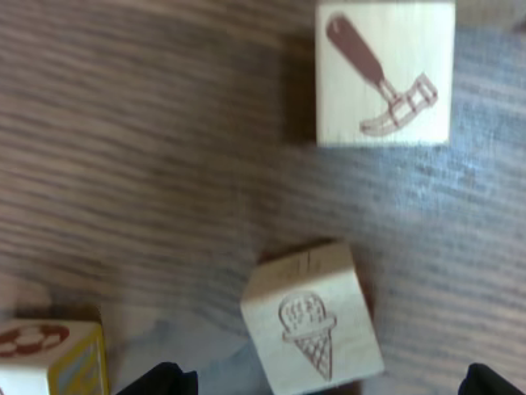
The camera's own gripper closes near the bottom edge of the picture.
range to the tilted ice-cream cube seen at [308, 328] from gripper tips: 15 millimeters
